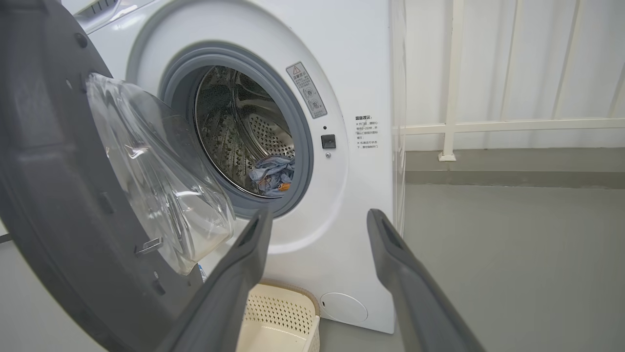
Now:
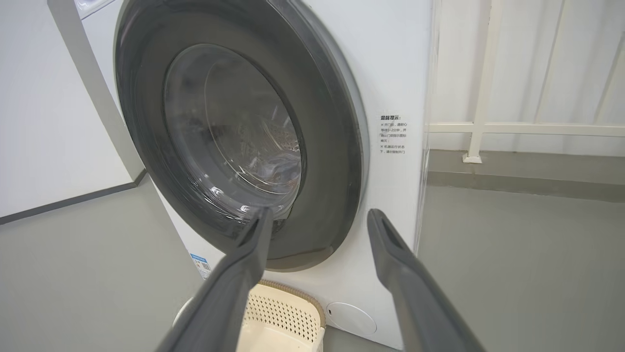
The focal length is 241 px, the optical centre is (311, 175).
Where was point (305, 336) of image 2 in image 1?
[302, 330]
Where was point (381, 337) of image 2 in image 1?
[372, 322]
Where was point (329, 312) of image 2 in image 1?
[323, 304]
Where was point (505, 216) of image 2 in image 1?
[480, 207]
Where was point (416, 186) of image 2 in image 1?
[390, 175]
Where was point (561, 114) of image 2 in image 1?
[523, 111]
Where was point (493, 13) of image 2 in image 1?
[455, 24]
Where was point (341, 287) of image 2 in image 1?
[332, 278]
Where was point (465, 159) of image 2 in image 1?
[440, 158]
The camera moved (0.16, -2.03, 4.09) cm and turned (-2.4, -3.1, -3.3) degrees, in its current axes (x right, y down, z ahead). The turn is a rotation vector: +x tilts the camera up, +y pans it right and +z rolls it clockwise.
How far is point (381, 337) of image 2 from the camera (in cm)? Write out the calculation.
In image 1: (372, 322)
Lens distortion: small
Without the rotation = (372, 322) rotated by (2.4, 3.1, 3.3) degrees = (376, 314)
Disparity in y = 314 - 337 = -23 px
Pixels from centre = 314 - 175 = 139 px
Depth = (focal length · move down - pixels from centre · move ahead) / disparity = (241 · (-2.03) - 139 · 4.09) / (-23) = (-489.23 - 568.51) / (-23) = -1057.74 / (-23) = 46.0 cm
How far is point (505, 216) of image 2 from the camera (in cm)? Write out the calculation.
In image 1: (480, 207)
Lens distortion: small
Without the rotation = (480, 207) rotated by (2.4, 3.1, 3.3) degrees = (497, 208)
Disparity in x = 497 - 505 = -8 px, too small to triangulate
Depth ≈ 81.3 cm
